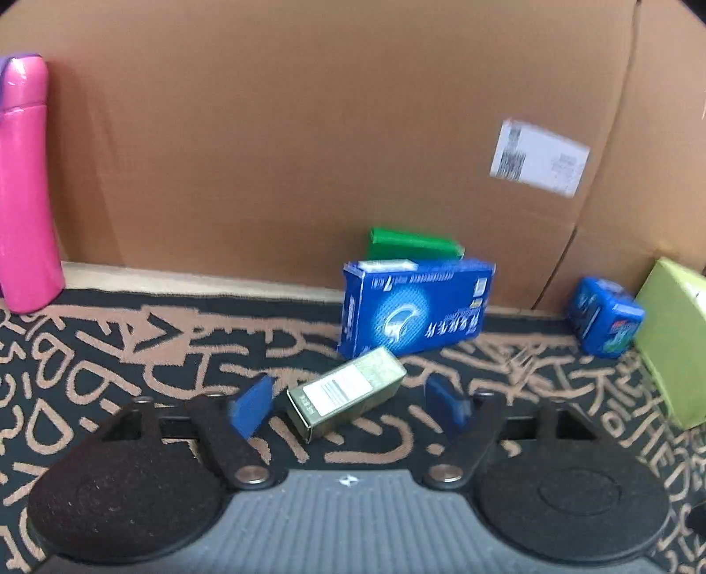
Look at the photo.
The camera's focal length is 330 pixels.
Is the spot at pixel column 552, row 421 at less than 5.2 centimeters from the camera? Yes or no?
No
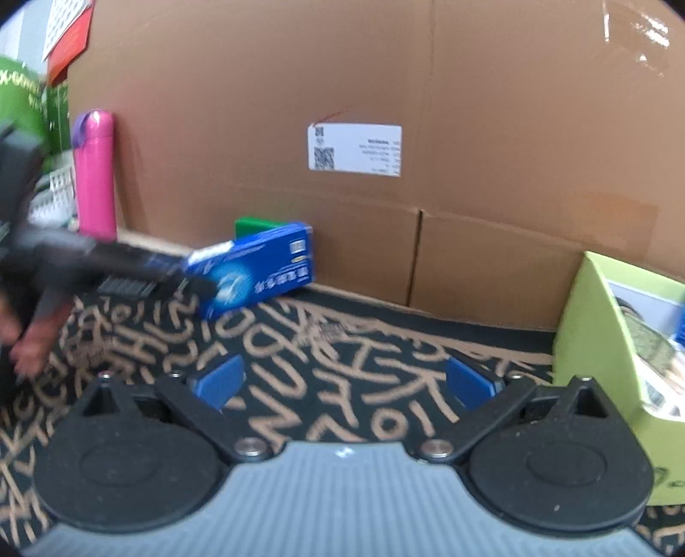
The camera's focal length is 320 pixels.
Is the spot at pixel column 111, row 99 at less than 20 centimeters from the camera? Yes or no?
No
